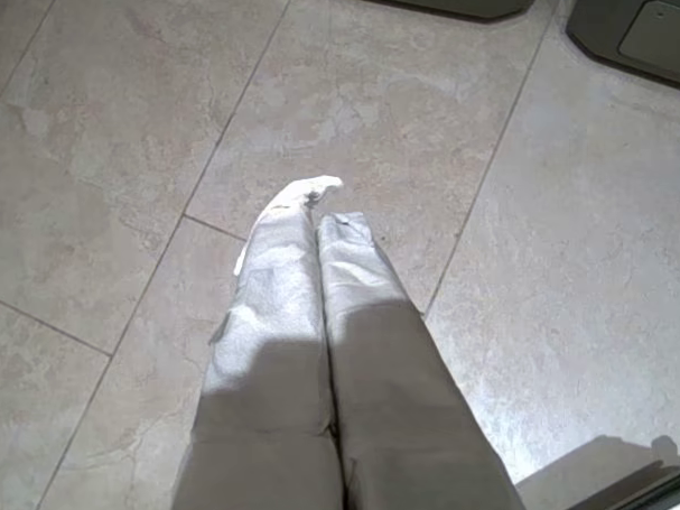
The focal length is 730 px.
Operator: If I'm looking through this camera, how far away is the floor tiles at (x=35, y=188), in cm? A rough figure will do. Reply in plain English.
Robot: That's 97 cm.
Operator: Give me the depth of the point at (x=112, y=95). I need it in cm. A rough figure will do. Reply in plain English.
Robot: I'd say 100 cm.
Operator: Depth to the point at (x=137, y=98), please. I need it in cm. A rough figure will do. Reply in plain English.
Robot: About 100 cm from the camera.
